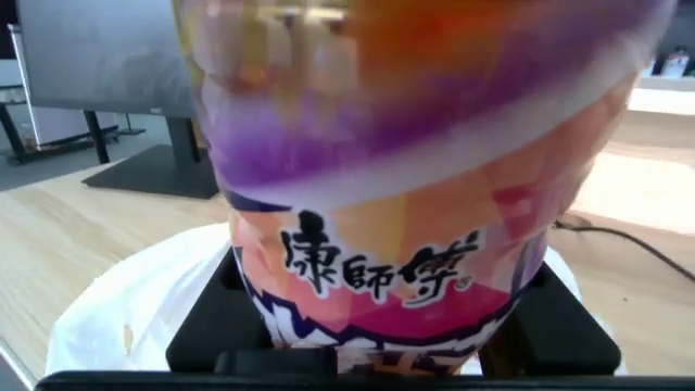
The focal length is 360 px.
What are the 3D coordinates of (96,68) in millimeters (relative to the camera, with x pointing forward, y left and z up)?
(550, 392, 202)

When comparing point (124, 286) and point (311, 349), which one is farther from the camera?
point (124, 286)

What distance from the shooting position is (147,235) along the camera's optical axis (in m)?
0.430

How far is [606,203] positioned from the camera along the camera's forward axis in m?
0.445

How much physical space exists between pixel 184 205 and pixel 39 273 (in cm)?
17.0

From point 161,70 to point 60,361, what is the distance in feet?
1.504

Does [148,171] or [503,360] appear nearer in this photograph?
[503,360]

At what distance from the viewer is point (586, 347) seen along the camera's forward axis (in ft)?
0.216

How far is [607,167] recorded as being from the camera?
43.0cm

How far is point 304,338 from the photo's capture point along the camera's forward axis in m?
0.068

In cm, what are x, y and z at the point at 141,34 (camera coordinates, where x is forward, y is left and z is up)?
(52.6, 30.6, 24.5)

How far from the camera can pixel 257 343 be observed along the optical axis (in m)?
0.070

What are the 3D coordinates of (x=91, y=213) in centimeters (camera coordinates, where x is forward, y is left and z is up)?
(47.7, 34.5, -2.2)

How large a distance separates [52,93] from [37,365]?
1.630 ft

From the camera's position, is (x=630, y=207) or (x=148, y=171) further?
(x=148, y=171)

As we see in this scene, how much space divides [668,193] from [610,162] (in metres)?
0.069

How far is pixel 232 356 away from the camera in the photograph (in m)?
0.063

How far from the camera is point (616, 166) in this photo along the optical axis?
424mm

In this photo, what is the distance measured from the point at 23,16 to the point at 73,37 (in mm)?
79

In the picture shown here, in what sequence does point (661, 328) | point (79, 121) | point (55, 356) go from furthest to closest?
point (79, 121) → point (661, 328) → point (55, 356)

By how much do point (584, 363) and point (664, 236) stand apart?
490 millimetres

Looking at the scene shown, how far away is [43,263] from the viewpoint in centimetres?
37.9

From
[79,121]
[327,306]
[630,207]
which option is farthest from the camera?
[79,121]
